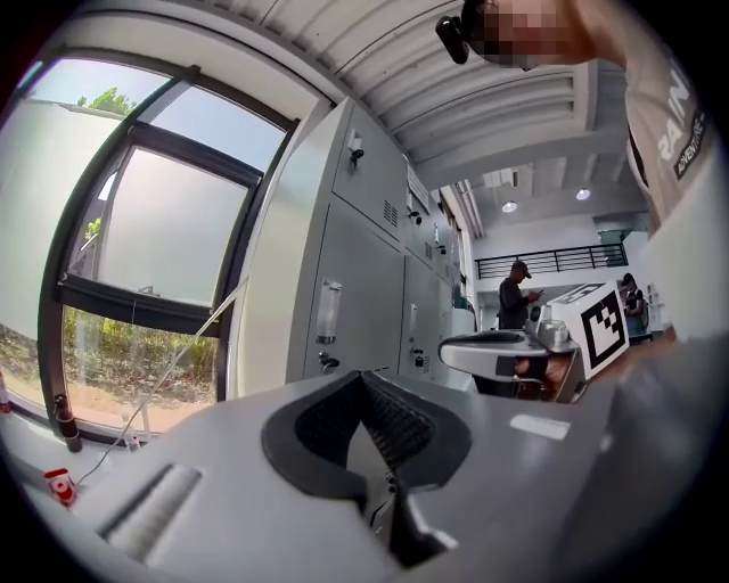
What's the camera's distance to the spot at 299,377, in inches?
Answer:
9.3in.
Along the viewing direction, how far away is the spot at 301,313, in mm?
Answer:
250mm.
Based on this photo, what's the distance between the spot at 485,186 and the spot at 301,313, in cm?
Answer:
690.5cm.
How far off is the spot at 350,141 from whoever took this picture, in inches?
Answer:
14.3in.
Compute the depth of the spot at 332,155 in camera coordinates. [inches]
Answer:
12.4in.
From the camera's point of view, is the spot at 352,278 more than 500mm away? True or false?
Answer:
False.
